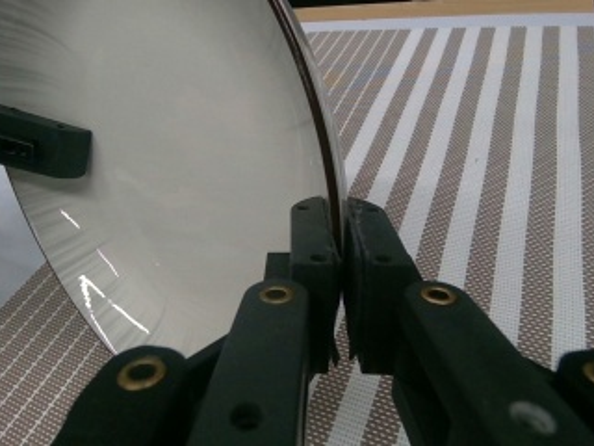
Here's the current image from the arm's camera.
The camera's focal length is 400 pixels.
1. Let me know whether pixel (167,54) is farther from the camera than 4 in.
Yes.
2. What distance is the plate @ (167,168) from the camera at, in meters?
0.166 m.
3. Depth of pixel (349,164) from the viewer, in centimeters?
24.1 cm.
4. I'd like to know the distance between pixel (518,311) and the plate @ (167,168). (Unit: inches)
6.0 in.
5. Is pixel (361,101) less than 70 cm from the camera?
Yes.
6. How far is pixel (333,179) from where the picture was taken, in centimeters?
9.2 cm.
